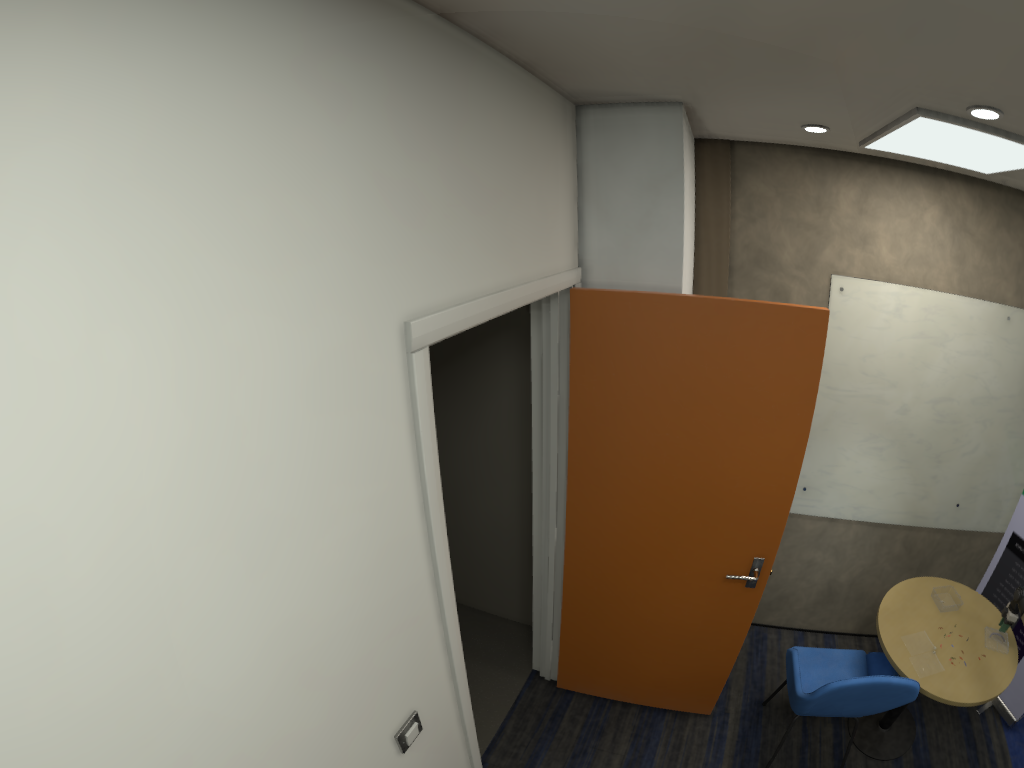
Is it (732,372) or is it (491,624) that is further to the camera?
(491,624)

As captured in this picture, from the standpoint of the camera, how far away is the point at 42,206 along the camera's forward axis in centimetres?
23.2

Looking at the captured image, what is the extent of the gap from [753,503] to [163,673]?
5.359 feet

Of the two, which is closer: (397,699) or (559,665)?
(397,699)

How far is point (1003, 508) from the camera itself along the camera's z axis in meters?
1.50

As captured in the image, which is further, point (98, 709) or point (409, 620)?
point (409, 620)

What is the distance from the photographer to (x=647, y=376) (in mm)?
1458

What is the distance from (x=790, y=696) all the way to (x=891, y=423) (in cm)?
131.6

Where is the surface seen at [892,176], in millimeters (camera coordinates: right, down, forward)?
(1631, -889, 1437)

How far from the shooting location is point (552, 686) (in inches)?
83.72

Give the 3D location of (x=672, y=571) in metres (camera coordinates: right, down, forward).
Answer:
(0.612, 0.716, 1.646)

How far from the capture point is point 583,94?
122.3 cm

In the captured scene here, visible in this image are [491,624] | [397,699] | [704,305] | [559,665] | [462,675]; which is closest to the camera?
[397,699]

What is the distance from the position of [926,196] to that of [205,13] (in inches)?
94.81

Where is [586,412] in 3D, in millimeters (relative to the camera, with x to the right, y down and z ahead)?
(249, 95, 1575)

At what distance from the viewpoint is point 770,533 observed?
145.3 cm

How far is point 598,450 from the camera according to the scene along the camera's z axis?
1603 millimetres

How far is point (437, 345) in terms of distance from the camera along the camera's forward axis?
2200 millimetres

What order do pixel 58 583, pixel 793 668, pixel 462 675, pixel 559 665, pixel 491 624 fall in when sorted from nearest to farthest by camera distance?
pixel 58 583 → pixel 462 675 → pixel 793 668 → pixel 559 665 → pixel 491 624

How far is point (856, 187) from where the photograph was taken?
153.3 centimetres

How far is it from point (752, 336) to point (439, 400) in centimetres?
148.6

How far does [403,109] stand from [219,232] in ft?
1.25

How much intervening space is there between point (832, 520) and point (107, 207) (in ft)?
9.12
